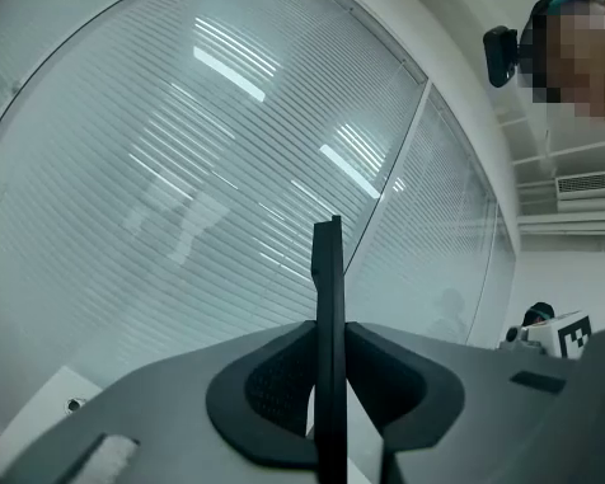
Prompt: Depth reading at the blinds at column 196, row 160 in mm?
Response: 374 mm

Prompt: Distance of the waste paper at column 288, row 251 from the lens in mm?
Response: not in this picture

